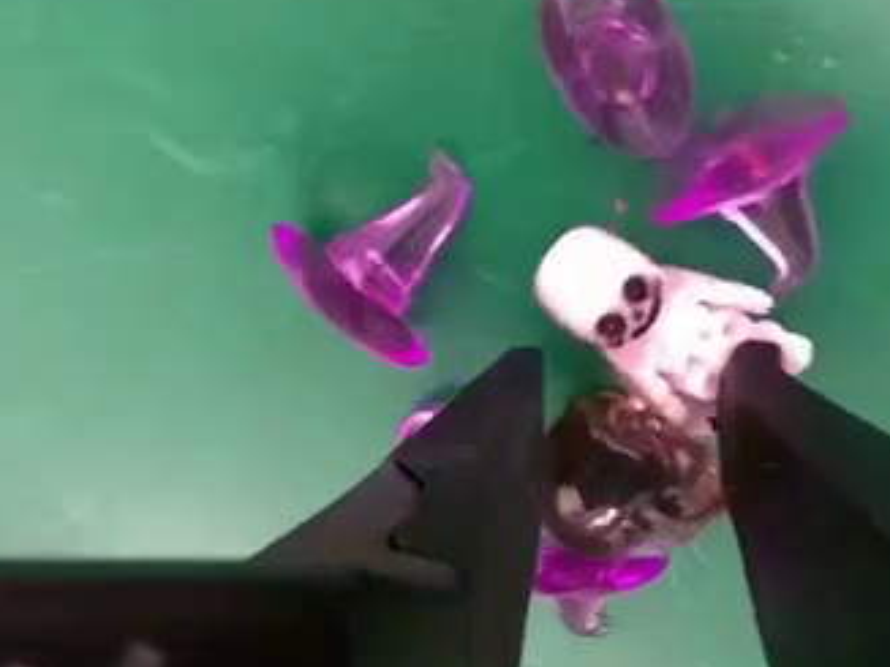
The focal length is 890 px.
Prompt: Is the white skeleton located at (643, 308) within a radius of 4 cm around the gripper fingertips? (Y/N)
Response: Y

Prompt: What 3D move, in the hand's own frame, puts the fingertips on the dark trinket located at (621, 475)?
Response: left: 0.3 cm / down: 0.5 cm / back: 1.2 cm

